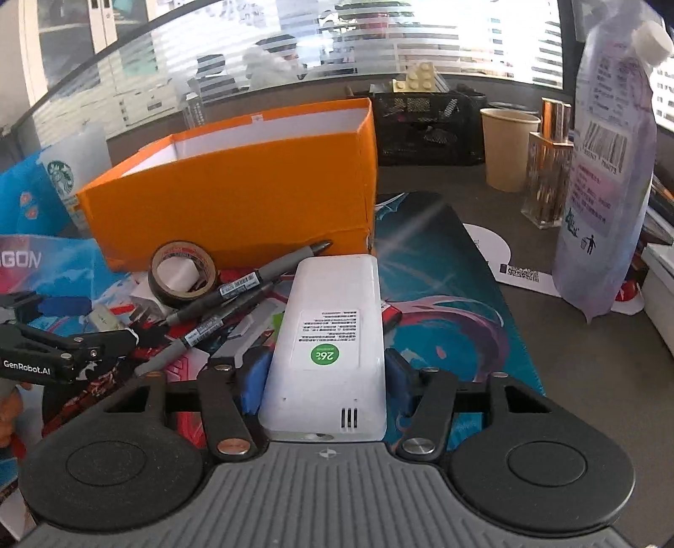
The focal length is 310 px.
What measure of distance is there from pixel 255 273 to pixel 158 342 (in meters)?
0.091

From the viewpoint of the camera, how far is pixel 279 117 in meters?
0.355

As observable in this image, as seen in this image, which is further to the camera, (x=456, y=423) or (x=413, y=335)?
(x=413, y=335)

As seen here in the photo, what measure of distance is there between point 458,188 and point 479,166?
0.102 meters

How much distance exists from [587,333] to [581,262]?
1.87 inches

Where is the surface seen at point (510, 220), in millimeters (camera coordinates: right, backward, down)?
(184, -272, -60)

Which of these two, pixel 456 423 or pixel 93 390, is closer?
pixel 456 423

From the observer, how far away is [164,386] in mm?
77

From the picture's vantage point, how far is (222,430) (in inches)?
2.43

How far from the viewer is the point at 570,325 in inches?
6.41

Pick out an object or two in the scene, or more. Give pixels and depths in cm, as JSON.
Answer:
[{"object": "white remote", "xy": [332, 329], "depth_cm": 13.4}, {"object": "office worktop", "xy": [568, 379], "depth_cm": 13.4}]

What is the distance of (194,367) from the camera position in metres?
0.186

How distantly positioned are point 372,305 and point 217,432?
0.322 ft

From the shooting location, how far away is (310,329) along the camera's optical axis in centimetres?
13.5

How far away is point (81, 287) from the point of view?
291mm

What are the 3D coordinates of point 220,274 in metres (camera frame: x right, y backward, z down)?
(-0.091, -0.261, -0.005)

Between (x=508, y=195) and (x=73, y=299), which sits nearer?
(x=73, y=299)

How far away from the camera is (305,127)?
0.359 meters
